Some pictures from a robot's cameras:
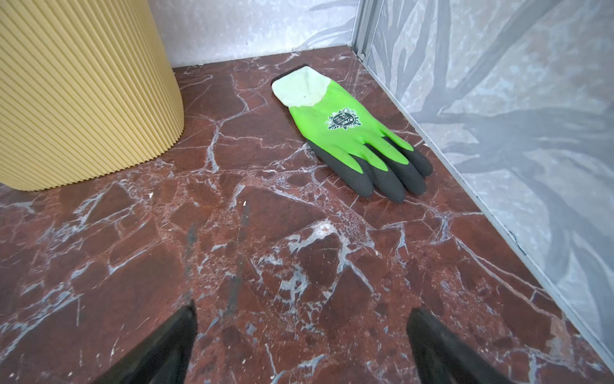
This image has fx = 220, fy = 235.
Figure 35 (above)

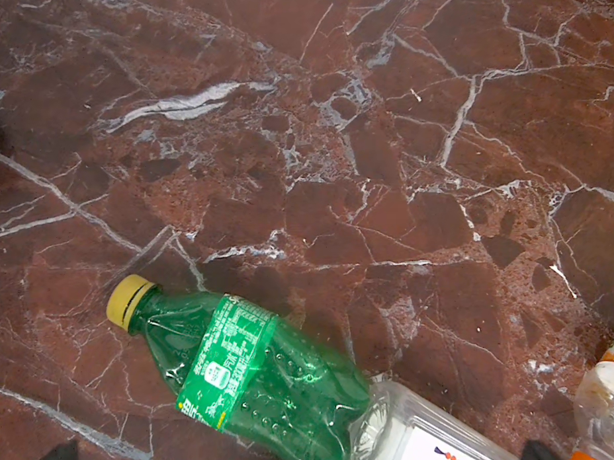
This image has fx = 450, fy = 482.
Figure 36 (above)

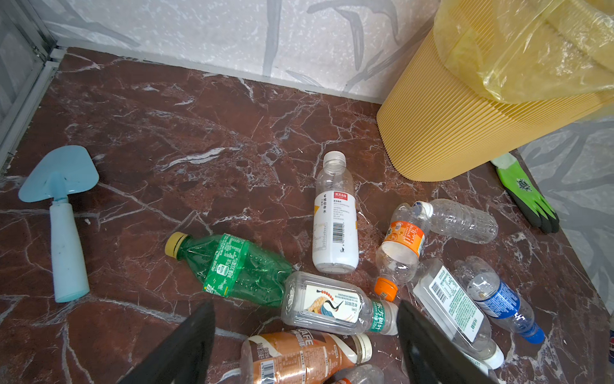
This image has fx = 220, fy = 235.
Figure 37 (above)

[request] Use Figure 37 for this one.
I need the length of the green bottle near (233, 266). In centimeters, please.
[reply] 15.5 cm.
